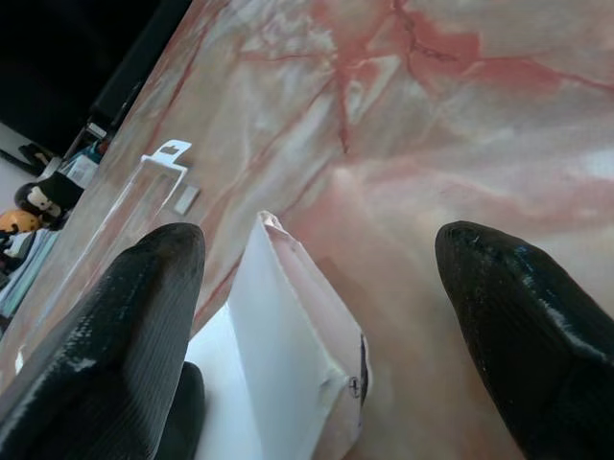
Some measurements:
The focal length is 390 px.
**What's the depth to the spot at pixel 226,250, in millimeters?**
Around 200mm.

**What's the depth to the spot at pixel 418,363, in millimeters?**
Around 100mm.

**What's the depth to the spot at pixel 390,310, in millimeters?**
Around 114mm.

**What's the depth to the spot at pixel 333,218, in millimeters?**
Around 153mm.

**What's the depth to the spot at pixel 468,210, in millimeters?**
Around 114mm.

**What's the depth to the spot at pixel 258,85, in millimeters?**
Around 278mm.

